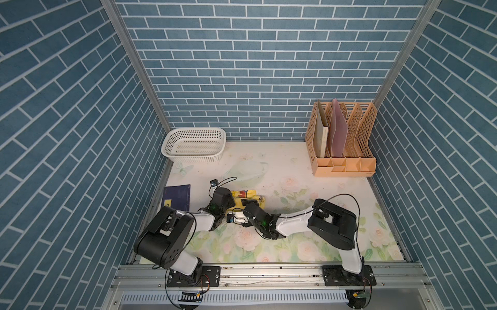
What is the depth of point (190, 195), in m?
0.985
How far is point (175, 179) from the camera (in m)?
1.054
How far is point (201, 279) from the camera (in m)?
0.729
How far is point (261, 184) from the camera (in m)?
1.030
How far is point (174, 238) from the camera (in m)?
0.456
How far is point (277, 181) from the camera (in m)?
1.034
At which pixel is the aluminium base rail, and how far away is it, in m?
(233, 276), 0.764 m
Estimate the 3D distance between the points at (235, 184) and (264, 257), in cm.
38.4
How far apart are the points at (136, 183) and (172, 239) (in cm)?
56.4
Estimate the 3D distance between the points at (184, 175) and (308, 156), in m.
0.732
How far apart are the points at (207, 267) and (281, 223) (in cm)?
37.7
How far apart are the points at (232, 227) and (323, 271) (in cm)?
42.0
